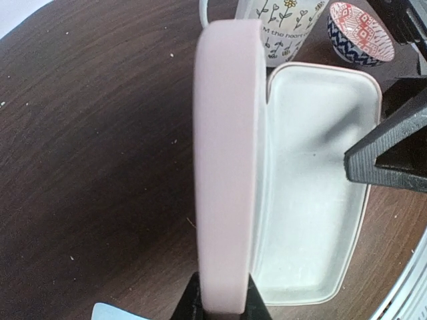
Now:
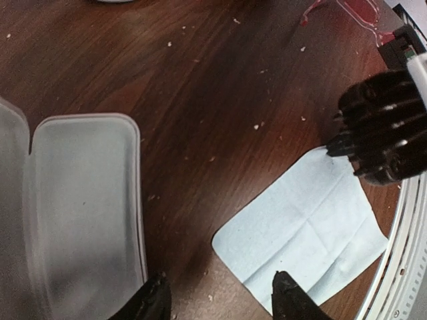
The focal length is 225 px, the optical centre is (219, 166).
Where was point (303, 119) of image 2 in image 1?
hidden
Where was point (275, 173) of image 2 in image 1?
hidden
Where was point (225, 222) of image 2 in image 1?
hidden
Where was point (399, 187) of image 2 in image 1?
[413, 251]
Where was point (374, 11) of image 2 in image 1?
out of view
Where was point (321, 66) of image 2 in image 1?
hidden
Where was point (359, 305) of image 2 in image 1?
out of view
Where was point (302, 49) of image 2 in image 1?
hidden
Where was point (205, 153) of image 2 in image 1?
hidden
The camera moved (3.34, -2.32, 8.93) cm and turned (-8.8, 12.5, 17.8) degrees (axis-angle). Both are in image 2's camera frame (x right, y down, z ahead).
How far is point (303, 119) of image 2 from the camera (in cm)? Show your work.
Same point in image 1: hidden, so can't triangulate
Depth ≈ 17.0 cm
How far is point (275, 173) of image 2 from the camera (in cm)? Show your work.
Same point in image 1: hidden, so can't triangulate
Depth ≈ 15.6 cm
